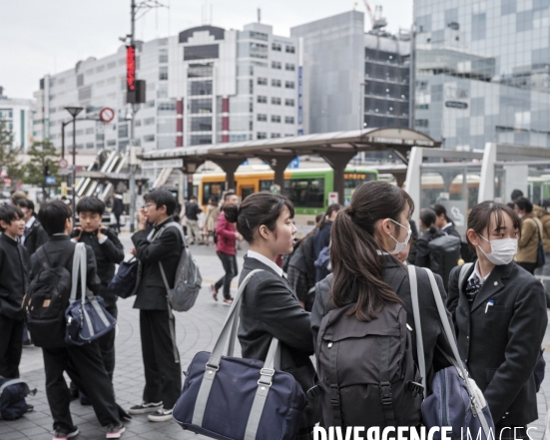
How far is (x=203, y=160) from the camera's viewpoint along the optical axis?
86.2 feet

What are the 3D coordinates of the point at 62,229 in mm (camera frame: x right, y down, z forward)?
(-1523, 71, 4708)

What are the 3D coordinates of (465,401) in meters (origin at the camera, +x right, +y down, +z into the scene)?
(0.60, 0.57, 2.09)

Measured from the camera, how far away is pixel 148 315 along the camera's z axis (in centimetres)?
520

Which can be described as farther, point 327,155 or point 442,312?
point 327,155

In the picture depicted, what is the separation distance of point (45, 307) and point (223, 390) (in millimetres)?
2400

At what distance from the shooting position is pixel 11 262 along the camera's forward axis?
17.4ft

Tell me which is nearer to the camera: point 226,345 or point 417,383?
point 417,383

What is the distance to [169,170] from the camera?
72.3m

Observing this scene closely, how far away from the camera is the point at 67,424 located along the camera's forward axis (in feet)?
15.2

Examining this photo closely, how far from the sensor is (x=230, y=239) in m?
10.9

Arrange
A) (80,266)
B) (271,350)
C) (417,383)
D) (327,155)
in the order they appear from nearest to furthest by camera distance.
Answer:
1. (417,383)
2. (271,350)
3. (80,266)
4. (327,155)

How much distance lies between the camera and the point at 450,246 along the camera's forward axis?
272 inches

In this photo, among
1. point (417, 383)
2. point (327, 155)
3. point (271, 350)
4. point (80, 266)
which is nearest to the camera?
point (417, 383)

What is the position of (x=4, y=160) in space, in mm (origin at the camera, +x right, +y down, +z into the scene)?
(-17940, -3972, 43569)

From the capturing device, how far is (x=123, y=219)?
38.2m

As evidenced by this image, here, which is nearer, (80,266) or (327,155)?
(80,266)

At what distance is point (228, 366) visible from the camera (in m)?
2.45

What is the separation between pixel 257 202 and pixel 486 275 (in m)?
1.09

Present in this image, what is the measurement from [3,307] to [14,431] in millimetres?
934

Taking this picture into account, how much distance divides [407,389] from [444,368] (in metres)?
0.22

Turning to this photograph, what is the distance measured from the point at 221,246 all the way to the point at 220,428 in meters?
8.54

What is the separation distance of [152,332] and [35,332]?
103cm
